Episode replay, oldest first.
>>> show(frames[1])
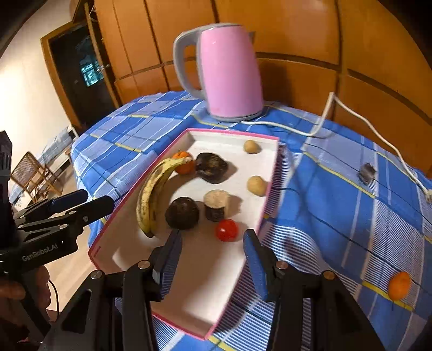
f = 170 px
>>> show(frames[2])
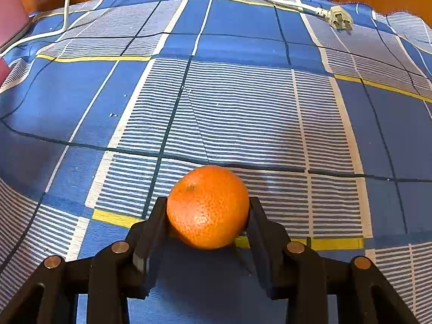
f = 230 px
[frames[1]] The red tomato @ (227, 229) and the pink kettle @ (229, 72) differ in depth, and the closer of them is the red tomato.
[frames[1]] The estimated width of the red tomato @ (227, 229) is 2.6cm.
